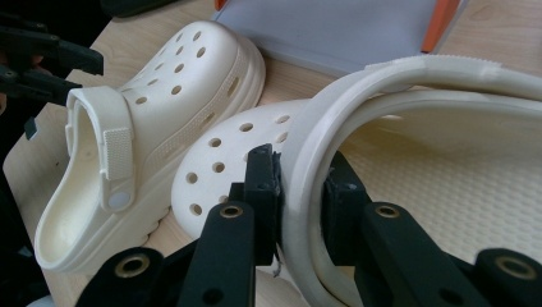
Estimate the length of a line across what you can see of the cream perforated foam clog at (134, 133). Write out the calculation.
Real size ≈ 24.4 cm
Endpoints: (36, 255), (221, 26)
Apparent size = √((221 − 36)² + (255 − 26)²) = 294 px
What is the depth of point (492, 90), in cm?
9.0
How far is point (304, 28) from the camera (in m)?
0.257
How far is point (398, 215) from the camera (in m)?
0.071
